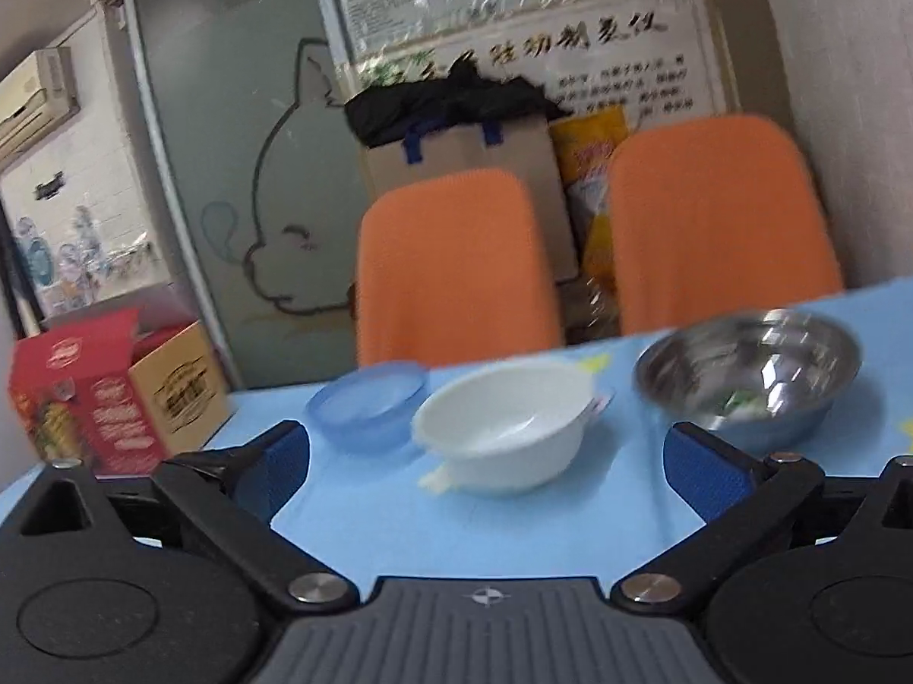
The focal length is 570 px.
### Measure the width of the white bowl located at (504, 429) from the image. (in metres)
Approximately 0.107 metres

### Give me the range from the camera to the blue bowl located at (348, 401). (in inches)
Approximately 18.0 inches

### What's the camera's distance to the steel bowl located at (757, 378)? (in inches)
Approximately 13.4 inches

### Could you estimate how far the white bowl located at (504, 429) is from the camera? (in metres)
Approximately 0.389 metres

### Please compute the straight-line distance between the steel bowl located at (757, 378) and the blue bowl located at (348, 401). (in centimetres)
Approximately 31.9 centimetres

